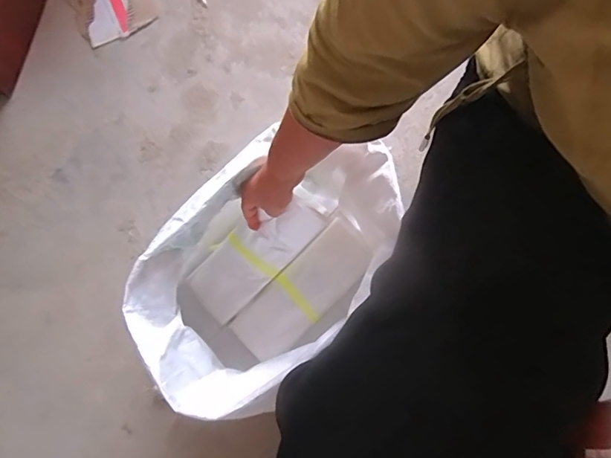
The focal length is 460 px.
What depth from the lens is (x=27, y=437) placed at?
2.534ft

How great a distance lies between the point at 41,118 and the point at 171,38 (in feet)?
1.004

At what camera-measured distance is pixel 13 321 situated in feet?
2.687

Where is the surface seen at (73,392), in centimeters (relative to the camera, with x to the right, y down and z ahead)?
(-40.1, 28.3, 79.1)

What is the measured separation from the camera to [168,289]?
0.601 metres

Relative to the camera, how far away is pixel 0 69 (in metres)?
0.912

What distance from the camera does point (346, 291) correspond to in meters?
0.799

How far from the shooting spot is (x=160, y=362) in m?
0.553

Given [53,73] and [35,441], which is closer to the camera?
[35,441]

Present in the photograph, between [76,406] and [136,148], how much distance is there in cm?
47.8

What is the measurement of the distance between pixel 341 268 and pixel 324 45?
479 millimetres

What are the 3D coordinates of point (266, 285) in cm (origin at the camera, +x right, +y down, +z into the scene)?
(-6.8, 9.8, 79.0)

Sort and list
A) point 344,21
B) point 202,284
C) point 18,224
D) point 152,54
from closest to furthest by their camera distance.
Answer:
point 344,21 → point 202,284 → point 18,224 → point 152,54

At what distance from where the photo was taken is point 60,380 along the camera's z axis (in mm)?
795

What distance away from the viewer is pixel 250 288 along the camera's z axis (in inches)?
30.88

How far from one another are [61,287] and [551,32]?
2.819 feet

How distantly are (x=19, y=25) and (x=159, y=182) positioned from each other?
450 mm

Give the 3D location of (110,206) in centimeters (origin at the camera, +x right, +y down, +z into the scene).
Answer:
(-36.9, -4.3, 86.4)

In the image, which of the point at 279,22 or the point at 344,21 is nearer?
the point at 344,21

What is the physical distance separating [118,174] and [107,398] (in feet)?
1.337

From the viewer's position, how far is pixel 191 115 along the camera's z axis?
2.985ft

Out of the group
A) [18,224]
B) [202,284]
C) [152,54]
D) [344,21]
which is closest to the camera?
[344,21]

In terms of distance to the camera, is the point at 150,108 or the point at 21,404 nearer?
the point at 21,404
